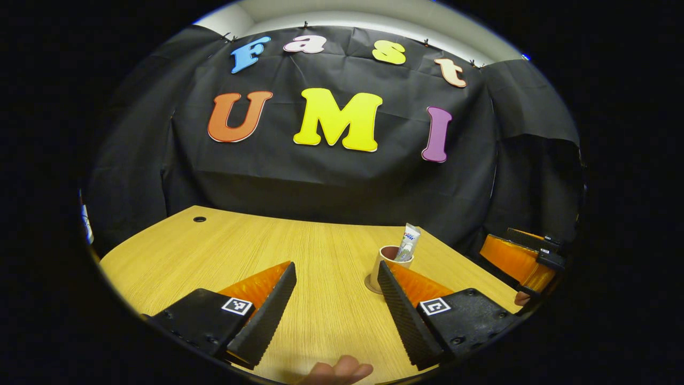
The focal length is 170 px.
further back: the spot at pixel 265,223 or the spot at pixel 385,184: the spot at pixel 385,184
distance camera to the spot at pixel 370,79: 58 cm
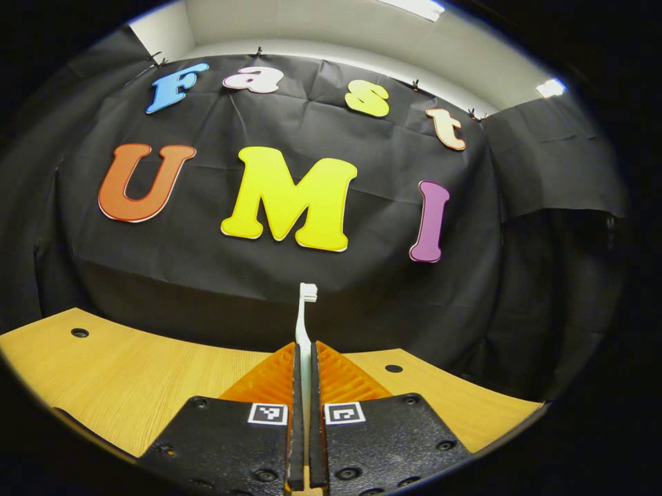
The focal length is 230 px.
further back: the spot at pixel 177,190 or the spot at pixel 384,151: the spot at pixel 384,151
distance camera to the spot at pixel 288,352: 12 cm
